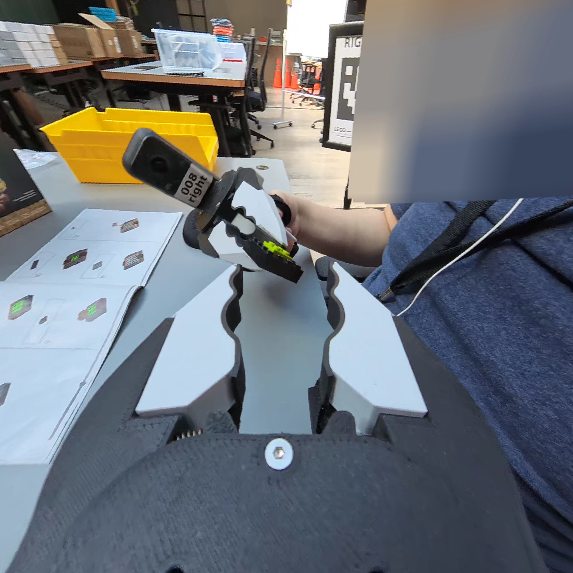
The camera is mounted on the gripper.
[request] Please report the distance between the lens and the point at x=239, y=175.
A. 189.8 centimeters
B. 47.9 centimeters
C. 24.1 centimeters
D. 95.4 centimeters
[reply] C.
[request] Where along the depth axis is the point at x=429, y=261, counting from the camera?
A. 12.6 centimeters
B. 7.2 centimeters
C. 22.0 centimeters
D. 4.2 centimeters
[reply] C.
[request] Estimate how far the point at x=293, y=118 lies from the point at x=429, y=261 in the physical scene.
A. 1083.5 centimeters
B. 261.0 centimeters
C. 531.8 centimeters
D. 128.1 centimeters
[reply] C.
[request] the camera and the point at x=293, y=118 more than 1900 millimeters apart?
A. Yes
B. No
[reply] A.
